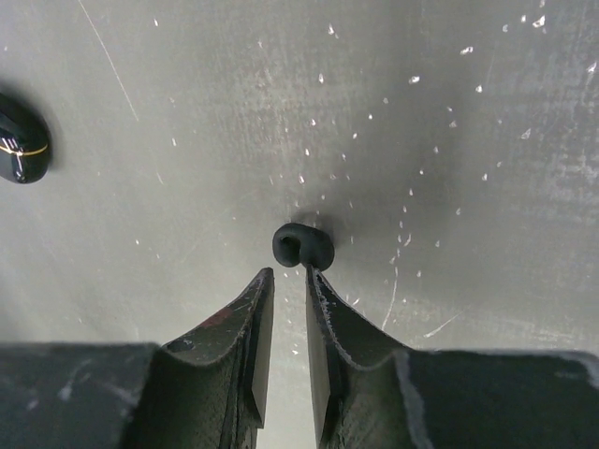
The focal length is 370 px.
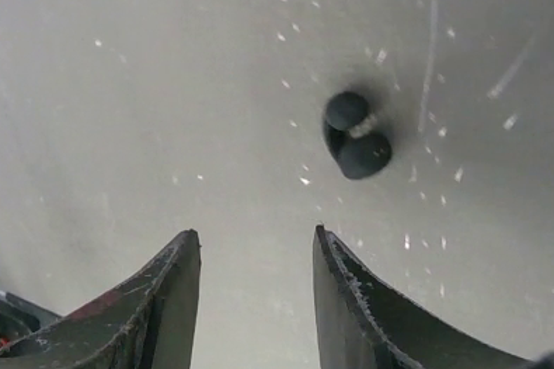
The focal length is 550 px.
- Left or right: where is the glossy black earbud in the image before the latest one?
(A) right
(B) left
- (B)
